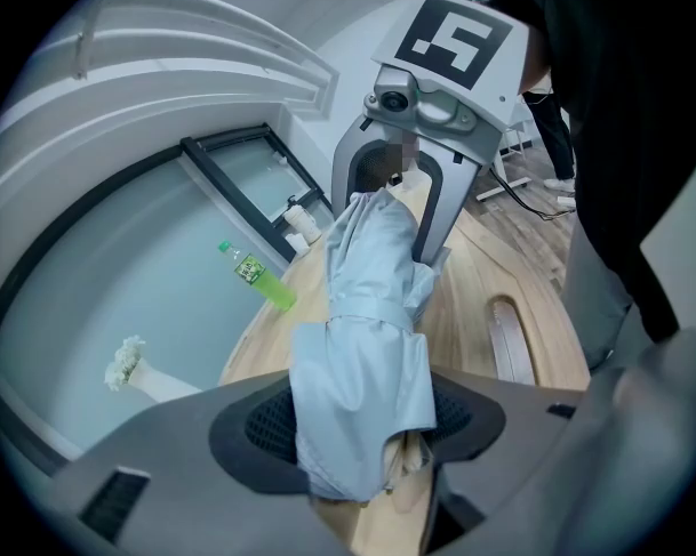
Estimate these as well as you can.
> For this image, determine the depth of the spot at pixel 260,231. Report lengths in centimeters.
The spot at pixel 260,231 sits about 105.6 cm away.
> How far away from the viewer does the spot at pixel 224,309 sit, in centimeters?
Roughly 81.6 cm from the viewpoint.
> How much farther off is the spot at pixel 378,222 than the spot at pixel 389,305, in centimeters?
Around 2.3 cm deeper.
> distance from camera to the spot at pixel 494,307, in centimeters?
About 14.4 cm.
